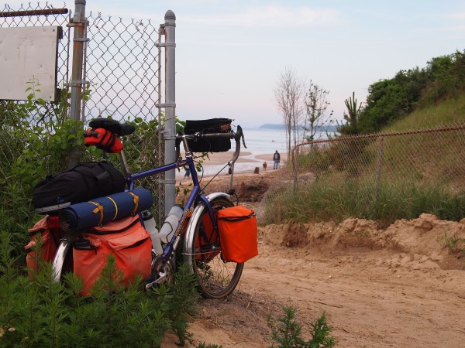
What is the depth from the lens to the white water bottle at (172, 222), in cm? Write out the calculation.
Edges: (180, 205), (162, 242)
Actual size parallel to the image plane ≈ 32.1 cm
Apparent size = √((180 − 162)² + (242 − 205)²) = 41 px
Focal length ≈ 610 px
Distance = focal length × actual size ÷ apparent size = 610 × 32.1 ÷ 41 = 477.6 cm
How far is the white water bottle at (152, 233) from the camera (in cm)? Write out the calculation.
Edges: (145, 211), (160, 254)
Actual size parallel to the image plane ≈ 34.2 cm
Apparent size = √((160 − 145)² + (254 − 211)²) = 46 px
Distance = focal length × actual size ÷ apparent size = 610 × 34.2 ÷ 46 = 453.5 cm
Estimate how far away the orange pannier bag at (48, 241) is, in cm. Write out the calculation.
Edges: (47, 215), (36, 269)
Actual size parallel to the image plane ≈ 36.6 cm
Apparent size = √((47 − 36)² + (269 − 215)²) = 55 px
Distance = focal length × actual size ÷ apparent size = 610 × 36.6 ÷ 55 = 405.9 cm
